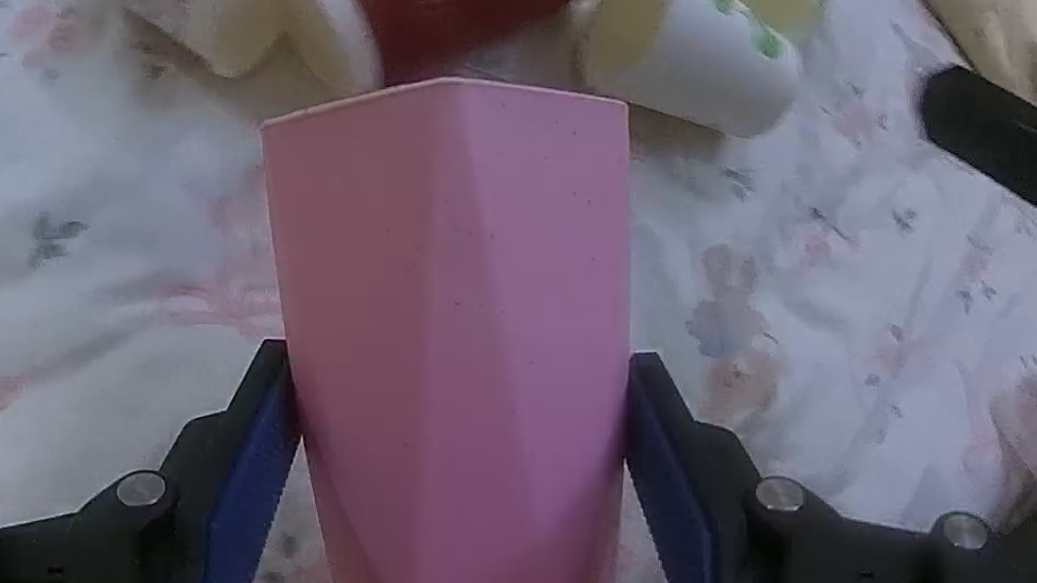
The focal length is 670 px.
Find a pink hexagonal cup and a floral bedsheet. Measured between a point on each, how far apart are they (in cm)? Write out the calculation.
Pink hexagonal cup: pixel (452, 224), depth ≈ 8.8 cm
Floral bedsheet: pixel (17, 267), depth ≈ 18.6 cm
Offset across the image ≈ 14.7 cm
Depth offset = 18.6 - 8.8 = 9.8 cm
Distance = √(offset across the image² + depth offset²) = √(14.7² + 9.8²) = 17.7 cm
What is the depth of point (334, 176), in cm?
9.6
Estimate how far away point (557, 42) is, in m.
0.293
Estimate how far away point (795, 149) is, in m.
0.314
